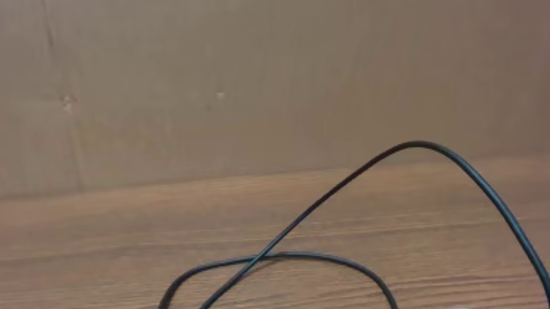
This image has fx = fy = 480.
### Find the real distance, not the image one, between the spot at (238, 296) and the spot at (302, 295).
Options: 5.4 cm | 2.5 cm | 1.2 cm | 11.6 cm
5.4 cm

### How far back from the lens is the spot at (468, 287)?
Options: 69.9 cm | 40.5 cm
40.5 cm

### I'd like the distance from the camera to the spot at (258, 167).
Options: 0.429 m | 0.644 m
0.644 m

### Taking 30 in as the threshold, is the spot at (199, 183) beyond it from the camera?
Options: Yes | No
No

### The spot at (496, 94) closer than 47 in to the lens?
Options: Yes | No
Yes

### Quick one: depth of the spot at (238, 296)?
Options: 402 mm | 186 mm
402 mm

